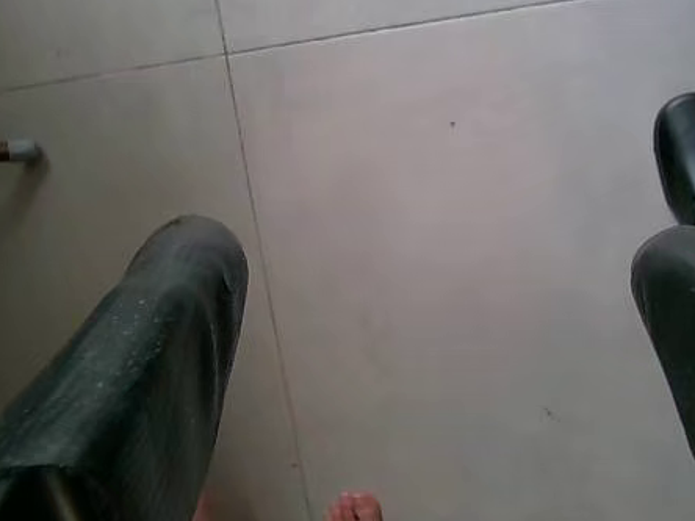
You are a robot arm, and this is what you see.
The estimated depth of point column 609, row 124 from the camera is 23.0 inches.
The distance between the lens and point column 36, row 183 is 31.2 inches.
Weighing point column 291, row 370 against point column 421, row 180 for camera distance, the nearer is point column 421, row 180.
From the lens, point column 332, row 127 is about 25.8 inches away.
